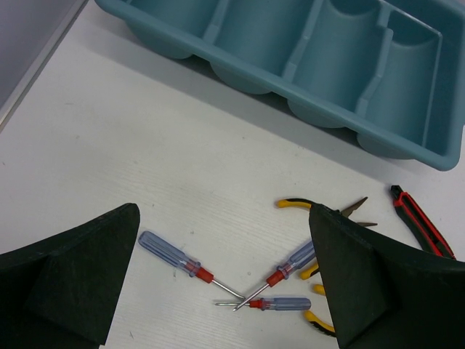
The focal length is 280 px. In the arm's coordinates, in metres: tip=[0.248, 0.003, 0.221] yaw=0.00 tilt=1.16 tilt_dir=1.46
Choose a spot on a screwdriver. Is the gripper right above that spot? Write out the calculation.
Screwdriver: at (149, 240)
Where the gripper would land: (188, 236)
Gap right in the image ≈ -0.047 m
Gap up in the image ≈ -0.006 m
Image right, in the arm's axes = (cos(yaw), sin(yaw)) = (cos(0.00), sin(0.00)) = (1.000, 0.000)
Image up, in the arm's axes = (-sin(yaw), cos(yaw)) = (0.000, 1.000)
Move = gap right × image right + gap up × image up = -0.047 × (1.000, 0.000) + (-0.006) × (0.000, 1.000) = (-0.047, -0.006) m
Target = tip + move = (0.248, 0.003) + (-0.047, -0.006) = (0.201, -0.003) m
Length of the move = √((-0.047)² + (-0.006)²) = 0.047 m
Lined up (within 0.02 m)? 0.047 ≥ 0.02, so no
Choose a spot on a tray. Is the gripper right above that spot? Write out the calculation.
Tray: at (370, 67)
Where the gripper would land: (188, 236)
Gap right in the image ≈ 0.255 m
Gap up in the image ≈ 0.245 m
Image right, in the arm's axes = (cos(yaw), sin(yaw)) = (cos(0.00), sin(0.00)) = (1.000, 0.000)
Image up, in the arm's axes = (-sin(yaw), cos(yaw)) = (0.000, 1.000)
Move = gap right × image right + gap up × image up = 0.255 × (1.000, 0.000) + 0.245 × (0.000, 1.000) = (0.255, 0.245) m
Target = tip + move = (0.248, 0.003) + (0.255, 0.245) = (0.503, 0.248) m
Length of the move = √(0.255² + 0.245²) = 0.354 m
Lined up (within 0.02 m)? 0.354 ≥ 0.02, so no
